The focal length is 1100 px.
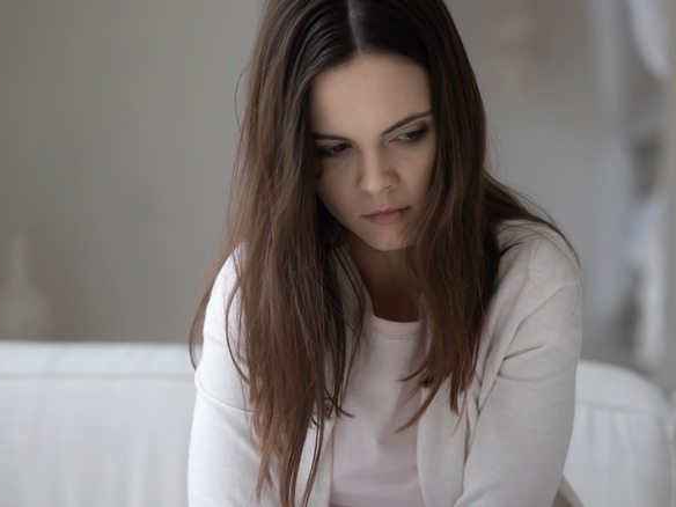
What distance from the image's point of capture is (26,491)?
166 centimetres

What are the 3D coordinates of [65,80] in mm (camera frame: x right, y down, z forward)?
(-871, -553, 3517)

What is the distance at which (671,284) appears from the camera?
3587 millimetres

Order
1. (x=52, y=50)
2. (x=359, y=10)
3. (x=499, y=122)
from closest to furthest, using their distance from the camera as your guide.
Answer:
1. (x=359, y=10)
2. (x=52, y=50)
3. (x=499, y=122)

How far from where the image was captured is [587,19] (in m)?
4.05

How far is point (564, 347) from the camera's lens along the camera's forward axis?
123 cm

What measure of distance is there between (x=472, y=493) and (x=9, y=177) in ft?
8.55

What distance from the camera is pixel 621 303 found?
4.08m

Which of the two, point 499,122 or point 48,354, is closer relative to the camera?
point 48,354

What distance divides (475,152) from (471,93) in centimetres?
7

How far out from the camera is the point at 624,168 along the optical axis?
405 centimetres

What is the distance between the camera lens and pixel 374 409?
1.32 metres

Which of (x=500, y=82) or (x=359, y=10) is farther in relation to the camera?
(x=500, y=82)

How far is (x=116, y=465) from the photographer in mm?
1655

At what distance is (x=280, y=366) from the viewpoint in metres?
1.25

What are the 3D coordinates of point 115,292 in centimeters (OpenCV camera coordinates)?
(-72, 13, 358)

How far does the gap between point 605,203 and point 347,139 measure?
10.1 feet

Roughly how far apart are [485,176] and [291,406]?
36 cm

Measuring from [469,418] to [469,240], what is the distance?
213 mm

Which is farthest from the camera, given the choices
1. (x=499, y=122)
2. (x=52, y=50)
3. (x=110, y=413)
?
(x=499, y=122)

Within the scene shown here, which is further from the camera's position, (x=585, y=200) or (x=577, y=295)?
(x=585, y=200)

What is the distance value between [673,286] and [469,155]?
2.60 metres

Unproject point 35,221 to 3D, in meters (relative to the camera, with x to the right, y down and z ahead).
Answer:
(-0.98, -0.10, 3.55)
